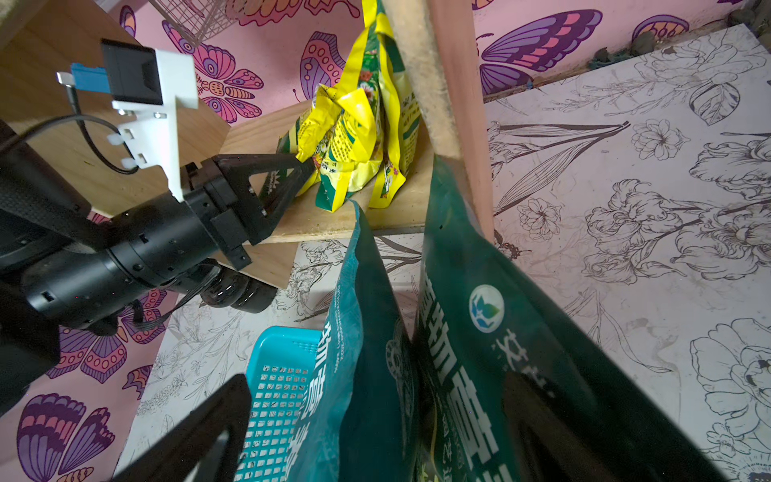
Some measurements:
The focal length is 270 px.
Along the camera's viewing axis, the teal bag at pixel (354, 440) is 11.3 centimetres out.
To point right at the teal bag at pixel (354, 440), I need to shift 1.1 centimetres to the left and 3.4 centimetres down.
